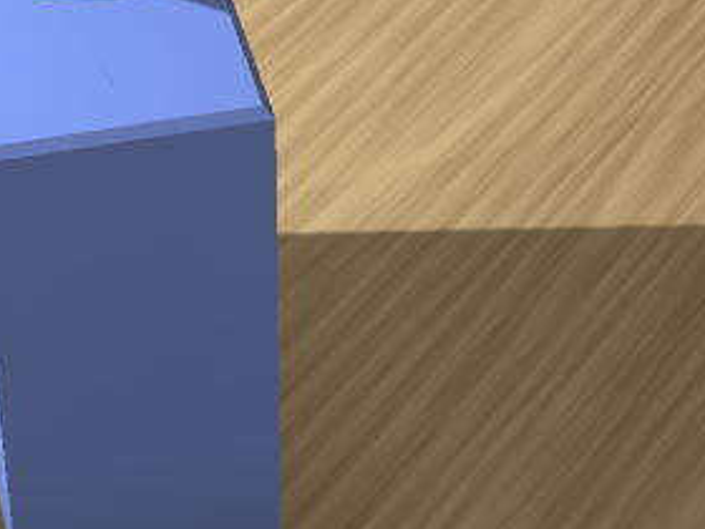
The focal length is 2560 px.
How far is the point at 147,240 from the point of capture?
47.9cm

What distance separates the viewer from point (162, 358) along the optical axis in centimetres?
49.9

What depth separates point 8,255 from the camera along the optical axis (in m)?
0.473

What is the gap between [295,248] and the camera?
627mm

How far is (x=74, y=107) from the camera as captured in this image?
466mm

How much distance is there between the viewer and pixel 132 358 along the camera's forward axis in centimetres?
49.7

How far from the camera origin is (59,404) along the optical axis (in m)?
0.501

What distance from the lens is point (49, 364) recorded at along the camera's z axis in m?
0.493

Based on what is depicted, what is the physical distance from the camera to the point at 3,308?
0.481 meters
